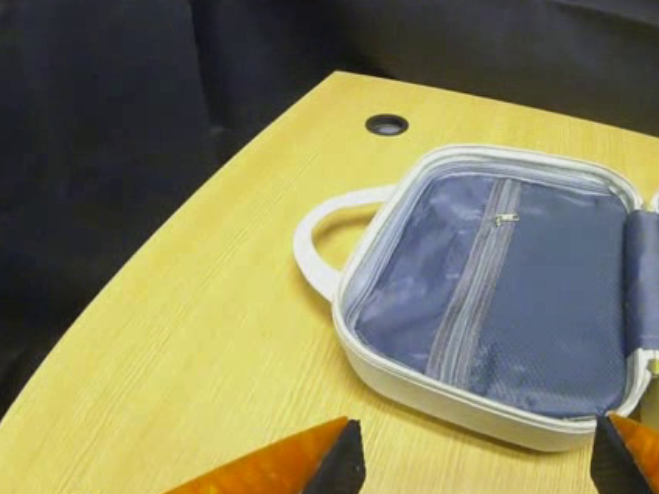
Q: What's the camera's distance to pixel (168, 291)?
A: About 0.396m.
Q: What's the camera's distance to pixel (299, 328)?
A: About 0.369m.
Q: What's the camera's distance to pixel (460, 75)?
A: About 0.639m.
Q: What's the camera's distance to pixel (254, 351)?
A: About 0.355m.
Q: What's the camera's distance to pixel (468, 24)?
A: About 0.579m.
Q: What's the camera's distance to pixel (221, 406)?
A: About 0.324m.
